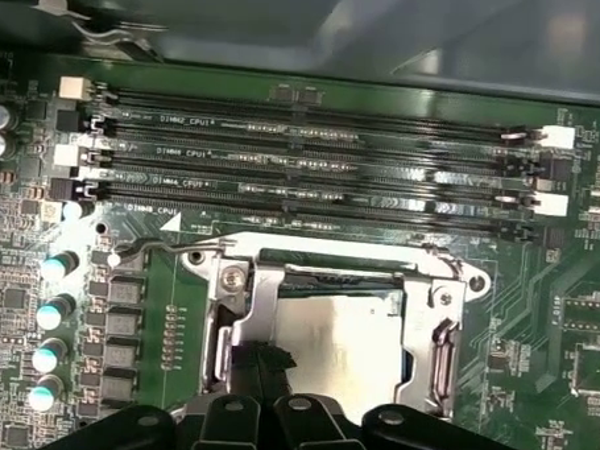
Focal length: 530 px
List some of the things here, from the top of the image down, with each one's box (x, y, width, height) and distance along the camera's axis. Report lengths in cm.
- black memory slot: [113, 90, 392, 55]; 17.2 cm
- black memory slot: [112, 124, 388, 52]; 17.1 cm
- black memory slot: [111, 157, 411, 53]; 17.2 cm
- black memory slot: [99, 183, 432, 58]; 17.1 cm
- cylindrical capacitor: [62, 201, 25, 21]; 16.6 cm
- cylindrical capacitor: [40, 251, 39, 31]; 16.6 cm
- cylindrical capacitor: [36, 294, 39, 36]; 16.5 cm
- cylindrical capacitor: [32, 338, 37, 35]; 16.5 cm
- cylindrical capacitor: [28, 375, 35, 37]; 16.5 cm

